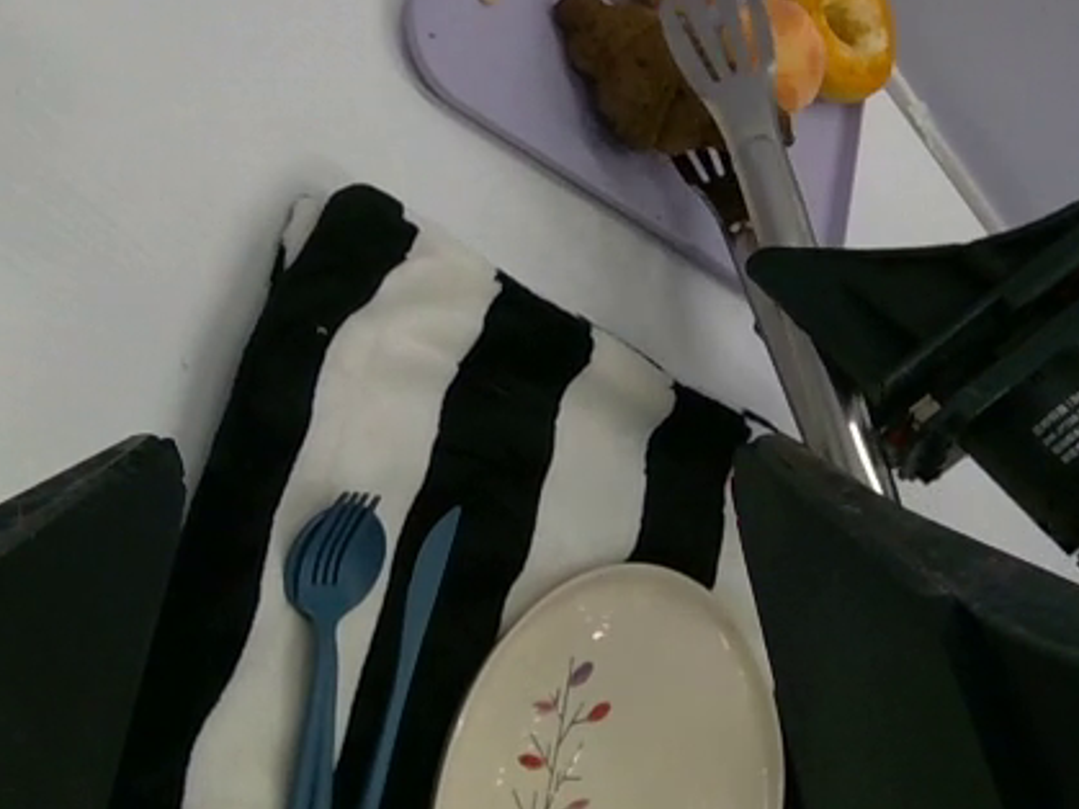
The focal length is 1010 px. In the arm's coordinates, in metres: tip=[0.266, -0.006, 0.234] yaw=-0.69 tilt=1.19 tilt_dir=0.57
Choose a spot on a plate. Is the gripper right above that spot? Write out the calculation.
Plate: at (611, 781)
Going straight down, the gripper lands at: (63, 495)
Error right in the picture ≈ 0.236 m
Error up in the picture ≈ -0.119 m
Picture right, in the arm's axes = (cos(yaw), sin(yaw)) = (cos(-0.69), sin(-0.69)) = (0.771, -0.637)
Picture up, in the arm's axes = (-sin(yaw), cos(yaw)) = (0.637, 0.771)
Move = error right · picture right + error up · picture up = 0.236 · (0.771, -0.637) + (-0.119) · (0.637, 0.771) = (0.106, -0.242) m
New position = tip + move = (0.266, -0.006) + (0.106, -0.242) = (0.372, -0.248) m
Distance to move = √(0.106² + (-0.242)²) = 0.264 m
Lined up (within 0.02 m)? 0.264 ≥ 0.02, so no
